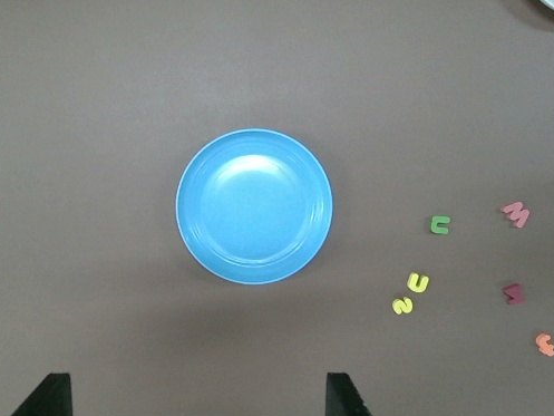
Input: From what the wrist cam shows, up or down to be dead-on the blue plate at (254,200)?
Output: up
Input: Before grasping the blue plate at (254,200), does the gripper need to go left? True or false?
Output: False.
Input: How deep is the blue plate at (254,200) relative to the fingertips, in the gripper's pointing direction, in centimetres? Round it.
Output: 40
